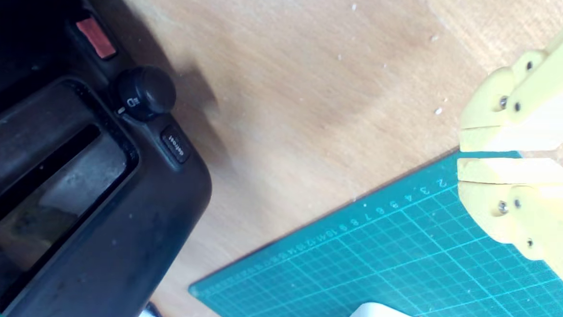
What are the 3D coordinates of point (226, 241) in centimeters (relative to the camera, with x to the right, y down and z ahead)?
(-6.6, 9.9, 42.5)

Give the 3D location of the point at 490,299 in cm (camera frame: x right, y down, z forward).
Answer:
(19.8, 13.4, 35.1)

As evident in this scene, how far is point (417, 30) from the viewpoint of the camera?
9.11 inches

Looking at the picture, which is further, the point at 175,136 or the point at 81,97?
the point at 175,136

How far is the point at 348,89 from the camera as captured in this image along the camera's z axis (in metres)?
0.27

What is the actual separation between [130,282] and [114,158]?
0.08 meters

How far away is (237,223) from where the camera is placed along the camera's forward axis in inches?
15.68

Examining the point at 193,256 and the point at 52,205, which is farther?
the point at 193,256

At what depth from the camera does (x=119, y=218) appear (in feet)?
0.72

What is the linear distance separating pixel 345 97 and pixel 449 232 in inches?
5.94

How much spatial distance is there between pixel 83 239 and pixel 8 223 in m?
0.04

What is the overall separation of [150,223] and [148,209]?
0.01 m

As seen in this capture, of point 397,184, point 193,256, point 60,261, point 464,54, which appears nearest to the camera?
point 60,261

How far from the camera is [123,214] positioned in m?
0.22

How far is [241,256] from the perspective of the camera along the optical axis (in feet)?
1.43

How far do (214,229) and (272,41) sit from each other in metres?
0.24

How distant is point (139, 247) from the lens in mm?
231

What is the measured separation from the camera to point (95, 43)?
23.1cm

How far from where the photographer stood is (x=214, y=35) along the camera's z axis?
0.27 metres

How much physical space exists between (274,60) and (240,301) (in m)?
0.35

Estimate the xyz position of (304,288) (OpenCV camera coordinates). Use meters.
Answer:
(0.027, 0.155, 0.430)

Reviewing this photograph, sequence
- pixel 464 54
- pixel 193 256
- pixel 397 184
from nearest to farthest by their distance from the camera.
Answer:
pixel 464 54 → pixel 397 184 → pixel 193 256

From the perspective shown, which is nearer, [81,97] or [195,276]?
[81,97]
